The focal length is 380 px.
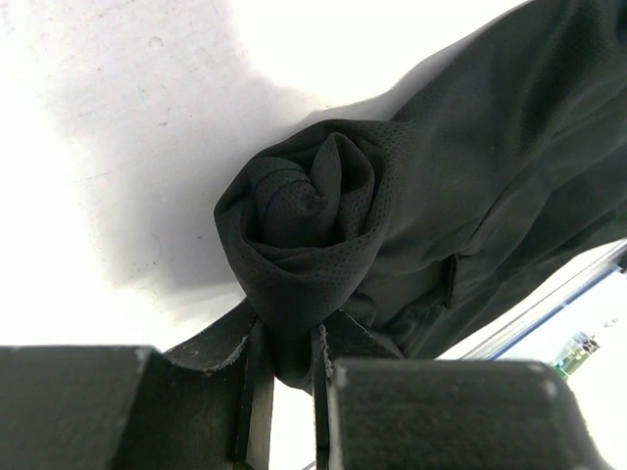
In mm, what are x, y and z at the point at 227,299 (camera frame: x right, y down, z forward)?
(-33, 24, 148)

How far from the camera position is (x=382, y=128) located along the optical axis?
123 millimetres

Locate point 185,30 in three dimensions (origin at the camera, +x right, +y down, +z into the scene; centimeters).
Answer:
(-2.8, -4.5, 8.3)

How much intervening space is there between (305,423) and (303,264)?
0.214m

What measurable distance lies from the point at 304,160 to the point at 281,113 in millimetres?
16

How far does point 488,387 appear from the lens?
3.2 cm

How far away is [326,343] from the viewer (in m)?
0.082

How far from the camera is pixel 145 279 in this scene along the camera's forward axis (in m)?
0.122

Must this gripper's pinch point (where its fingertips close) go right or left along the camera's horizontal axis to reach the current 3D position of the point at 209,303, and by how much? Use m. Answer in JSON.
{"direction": "left", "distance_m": 0.033}

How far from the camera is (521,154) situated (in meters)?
0.166

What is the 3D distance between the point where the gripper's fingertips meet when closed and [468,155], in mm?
86

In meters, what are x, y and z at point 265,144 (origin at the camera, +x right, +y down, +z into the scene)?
(-0.013, -0.027, 0.112)

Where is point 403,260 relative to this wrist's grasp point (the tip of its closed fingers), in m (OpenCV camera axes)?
(0.046, -0.007, 0.021)

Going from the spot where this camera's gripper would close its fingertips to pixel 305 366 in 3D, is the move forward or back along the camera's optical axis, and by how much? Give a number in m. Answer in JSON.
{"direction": "back", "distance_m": 0.032}

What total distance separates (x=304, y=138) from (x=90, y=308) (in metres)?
0.085

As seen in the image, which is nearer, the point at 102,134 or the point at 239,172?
the point at 102,134

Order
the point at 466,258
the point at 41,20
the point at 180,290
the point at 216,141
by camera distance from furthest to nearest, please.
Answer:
the point at 466,258, the point at 180,290, the point at 216,141, the point at 41,20

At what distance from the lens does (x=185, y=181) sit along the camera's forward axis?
0.107 metres

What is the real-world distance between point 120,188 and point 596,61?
17.1cm

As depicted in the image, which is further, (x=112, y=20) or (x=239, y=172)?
(x=239, y=172)

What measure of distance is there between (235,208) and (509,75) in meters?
0.113

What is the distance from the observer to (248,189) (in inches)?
4.44

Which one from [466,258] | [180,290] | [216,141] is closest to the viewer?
[216,141]

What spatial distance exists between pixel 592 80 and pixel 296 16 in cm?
12.6

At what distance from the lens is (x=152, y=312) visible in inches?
5.22

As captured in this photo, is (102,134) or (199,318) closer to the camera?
(102,134)

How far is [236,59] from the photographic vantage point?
0.302ft
